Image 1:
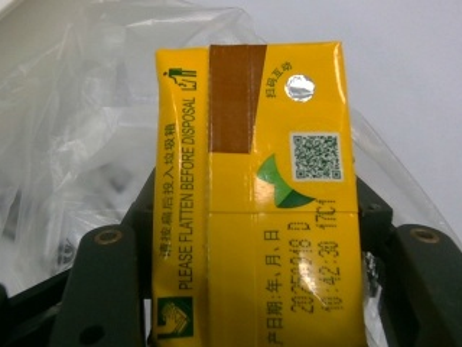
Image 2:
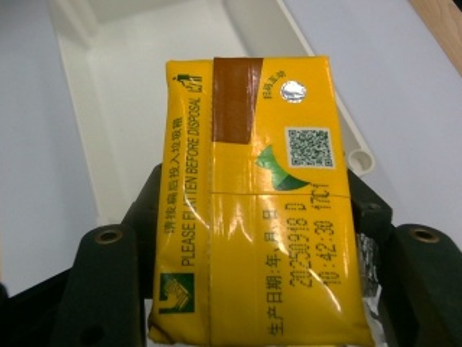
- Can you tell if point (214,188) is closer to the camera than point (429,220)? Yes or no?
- Yes.
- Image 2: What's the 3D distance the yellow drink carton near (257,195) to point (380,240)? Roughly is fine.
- Roughly 3 centimeters.
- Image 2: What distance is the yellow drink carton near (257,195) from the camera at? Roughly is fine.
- Roughly 7 centimeters.
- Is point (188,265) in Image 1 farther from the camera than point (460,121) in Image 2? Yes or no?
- No.
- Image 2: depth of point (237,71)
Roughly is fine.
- Roughly 8 centimeters.
